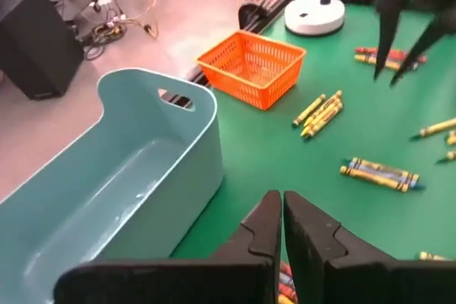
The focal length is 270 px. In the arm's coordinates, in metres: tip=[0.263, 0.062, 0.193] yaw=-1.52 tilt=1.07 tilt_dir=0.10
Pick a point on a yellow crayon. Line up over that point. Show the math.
Yellow crayon: at (299, 119)
Where the gripper would land: below the image
Gap right in the image ≈ 0.035 m
Gap up in the image ≈ 0.250 m
Image right, in the arm's axes = (cos(yaw), sin(yaw)) = (cos(-1.52), sin(-1.52)) = (0.051, -0.999)
Image up, in the arm's axes = (-sin(yaw), cos(yaw)) = (0.999, 0.051)
Move = gap right × image right + gap up × image up = 0.035 × (0.051, -0.999) + 0.250 × (0.999, 0.051) = (0.252, -0.022) m
New position = tip + move = (0.263, 0.062) + (0.252, -0.022) = (0.515, 0.040) m
Distance to move = √(0.252² + (-0.022)²) = 0.253 m
Lined up already (within 0.02 m)? 0.253 ≥ 0.02, so no
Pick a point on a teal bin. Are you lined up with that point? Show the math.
Teal bin: at (133, 177)
Where the gripper would land: below the image
Gap right in the image ≈ -0.202 m
Gap up in the image ≈ 0.168 m
Image right, in the arm's axes = (cos(yaw), sin(yaw)) = (cos(-1.52), sin(-1.52)) = (0.051, -0.999)
Image up, in the arm's axes = (-sin(yaw), cos(yaw)) = (0.999, 0.051)
Move = gap right × image right + gap up × image up = -0.202 × (0.051, -0.999) + 0.168 × (0.999, 0.051) = (0.158, 0.210) m
New position = tip + move = (0.263, 0.062) + (0.158, 0.210) = (0.421, 0.272) m
Distance to move = √(0.158² + 0.210²) = 0.263 m
Lined up (within 0.02 m)? 0.263 ≥ 0.02, so no
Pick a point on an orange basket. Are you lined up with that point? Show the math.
Orange basket: at (250, 66)
Where the gripper would land: below the image
Gap right in the image ≈ -0.041 m
Gap up in the image ≈ 0.404 m
Image right, in the arm's axes = (cos(yaw), sin(yaw)) = (cos(-1.52), sin(-1.52)) = (0.051, -0.999)
Image up, in the arm's axes = (-sin(yaw), cos(yaw)) = (0.999, 0.051)
Move = gap right × image right + gap up × image up = -0.041 × (0.051, -0.999) + 0.404 × (0.999, 0.051) = (0.402, 0.062) m
New position = tip + move = (0.263, 0.062) + (0.402, 0.062) = (0.665, 0.124) m
Distance to move = √(0.402² + 0.062²) = 0.407 m
Lined up (within 0.02 m)? 0.407 ≥ 0.02, so no
